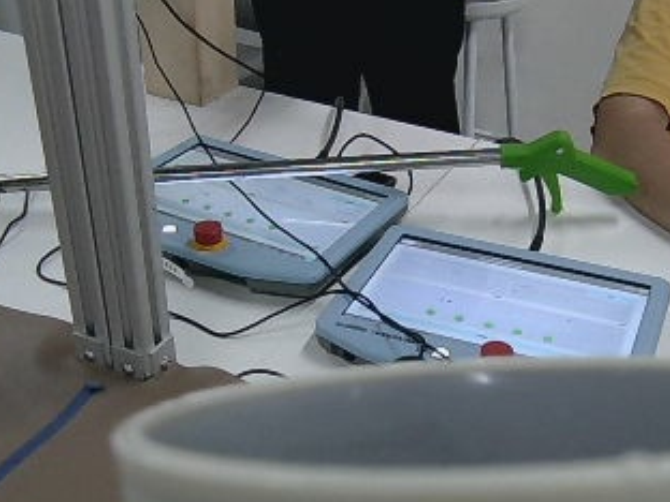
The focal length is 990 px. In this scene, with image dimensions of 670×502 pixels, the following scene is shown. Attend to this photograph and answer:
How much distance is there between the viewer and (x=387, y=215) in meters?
1.068

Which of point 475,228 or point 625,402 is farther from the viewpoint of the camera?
point 475,228

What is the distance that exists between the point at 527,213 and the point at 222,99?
1.637ft

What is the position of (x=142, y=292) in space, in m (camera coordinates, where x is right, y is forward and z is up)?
(-0.127, 0.675, -0.029)

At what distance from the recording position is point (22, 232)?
1098 mm

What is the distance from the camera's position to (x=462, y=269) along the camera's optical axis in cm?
98.5

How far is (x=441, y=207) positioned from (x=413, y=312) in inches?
10.28

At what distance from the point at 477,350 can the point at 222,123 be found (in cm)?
61.7

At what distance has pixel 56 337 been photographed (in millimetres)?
756

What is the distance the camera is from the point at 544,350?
86.6 cm

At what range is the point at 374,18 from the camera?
1.678 meters

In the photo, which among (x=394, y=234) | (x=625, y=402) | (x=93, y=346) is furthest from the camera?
(x=394, y=234)

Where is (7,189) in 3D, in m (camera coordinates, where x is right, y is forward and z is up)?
(-0.354, 1.124, 0.065)

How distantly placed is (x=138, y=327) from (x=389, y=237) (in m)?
0.399

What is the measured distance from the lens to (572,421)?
20.1 centimetres

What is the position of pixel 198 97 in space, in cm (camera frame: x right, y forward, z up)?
(-18.4, 139.6, 20.7)

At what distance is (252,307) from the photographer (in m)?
0.979

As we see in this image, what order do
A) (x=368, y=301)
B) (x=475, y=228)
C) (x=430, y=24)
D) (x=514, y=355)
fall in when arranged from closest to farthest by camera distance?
(x=514, y=355) → (x=368, y=301) → (x=475, y=228) → (x=430, y=24)

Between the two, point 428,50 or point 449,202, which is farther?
point 428,50

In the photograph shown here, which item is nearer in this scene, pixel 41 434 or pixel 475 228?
pixel 41 434

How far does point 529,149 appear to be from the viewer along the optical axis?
107.0 cm

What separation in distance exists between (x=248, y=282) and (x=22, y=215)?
299 mm
